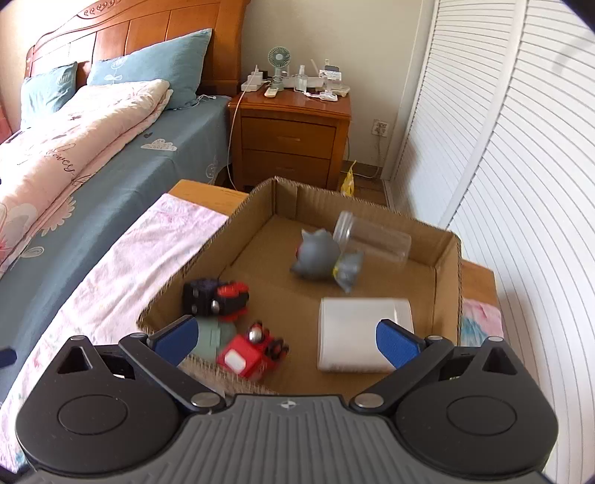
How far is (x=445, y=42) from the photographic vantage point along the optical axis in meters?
0.695

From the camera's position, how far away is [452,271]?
0.878 feet

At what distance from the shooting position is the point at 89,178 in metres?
0.610

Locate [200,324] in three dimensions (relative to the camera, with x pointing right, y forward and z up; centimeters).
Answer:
(-8.1, 24.2, -6.4)

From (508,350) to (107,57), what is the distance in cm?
170.8

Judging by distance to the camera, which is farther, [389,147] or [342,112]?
[389,147]

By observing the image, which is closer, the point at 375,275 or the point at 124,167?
the point at 375,275

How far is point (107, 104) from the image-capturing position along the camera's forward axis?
0.746 metres

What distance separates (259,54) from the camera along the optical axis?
106.7cm

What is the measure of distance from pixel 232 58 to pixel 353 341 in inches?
47.84

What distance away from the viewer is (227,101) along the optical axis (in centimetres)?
99.9

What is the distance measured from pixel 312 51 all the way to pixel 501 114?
0.966m

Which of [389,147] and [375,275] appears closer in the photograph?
[375,275]

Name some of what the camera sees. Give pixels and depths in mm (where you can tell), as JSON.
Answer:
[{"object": "cardboard box", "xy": [446, 268], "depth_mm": 290}, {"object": "white container", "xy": [363, 333], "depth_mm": 220}, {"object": "clear jar", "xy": [372, 238]}]

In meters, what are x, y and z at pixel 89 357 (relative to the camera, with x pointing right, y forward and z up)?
(-0.061, 0.065, -0.031)

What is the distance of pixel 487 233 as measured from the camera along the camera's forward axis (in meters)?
0.492

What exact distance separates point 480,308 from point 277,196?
1.041 ft

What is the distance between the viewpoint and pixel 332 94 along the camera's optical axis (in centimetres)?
102.2
